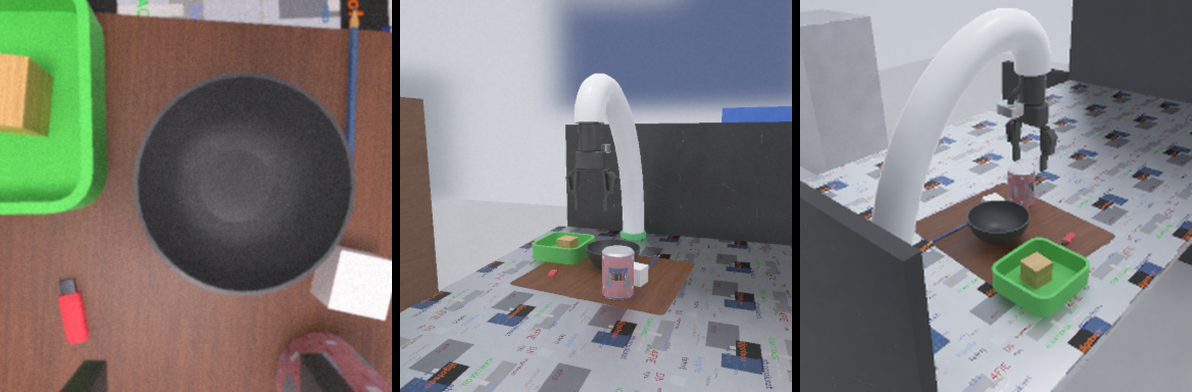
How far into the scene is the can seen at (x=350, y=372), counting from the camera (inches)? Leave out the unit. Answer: 9.7
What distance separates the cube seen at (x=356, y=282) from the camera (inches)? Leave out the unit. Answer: 10.9
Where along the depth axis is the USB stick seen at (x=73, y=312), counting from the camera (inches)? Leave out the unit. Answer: 12.3
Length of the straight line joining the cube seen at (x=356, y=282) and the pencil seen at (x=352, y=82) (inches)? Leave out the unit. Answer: 6.4
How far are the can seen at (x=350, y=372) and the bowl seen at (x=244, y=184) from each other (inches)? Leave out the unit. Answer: 6.1
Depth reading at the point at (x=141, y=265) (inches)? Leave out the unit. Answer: 12.6
